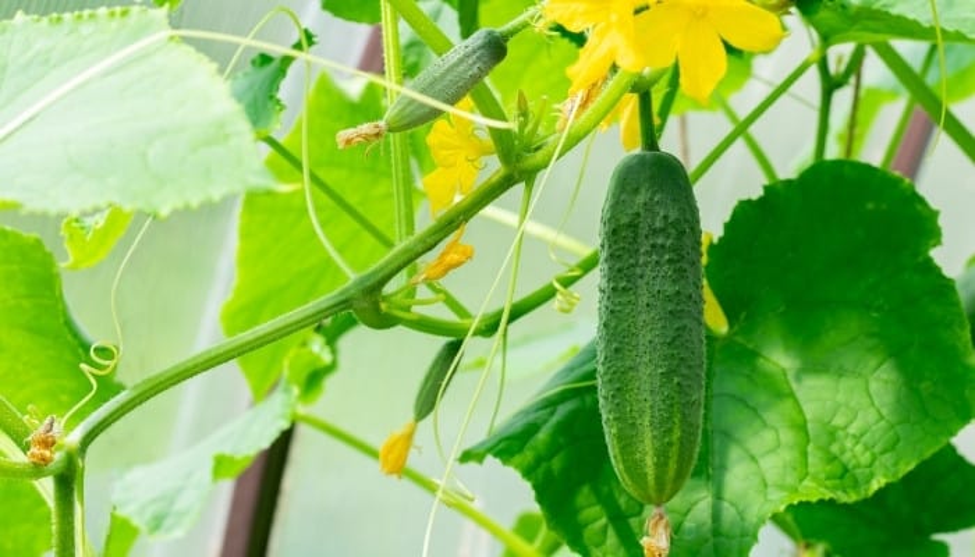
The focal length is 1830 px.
**Question:** From this vantage point, how far off is the small young cucumber seen at (649, 325)? In inches, please. Round it.
**Answer:** 22 inches

**Question:** Work out how much farther the point at (265, 88) lies from the camera than the point at (627, 382) does. In inches, please. Round it.
**Answer:** 8 inches

**Question:** Depth estimate for the wilted yellow flower seen at (453, 159), please. In inches, please. Round it.
**Answer:** 24 inches

**Question:** How far from the camera would you say the vine stem seen at (360, 281) is? In inches, please. Round it.
**Answer:** 23 inches

**Question:** Identify whichever of the point at (145, 66) and the point at (897, 226) lies farther from the camera.
**Answer:** the point at (897, 226)

**Question:** So how far is the wilted yellow flower seen at (453, 159) from the small young cucumber seen at (649, 325)? In inches, please. Round it.
**Answer:** 4 inches

**Question:** How far are the vine stem seen at (360, 281) and the point at (627, 382) from each other? In inches, please. Round it.
**Answer:** 4 inches

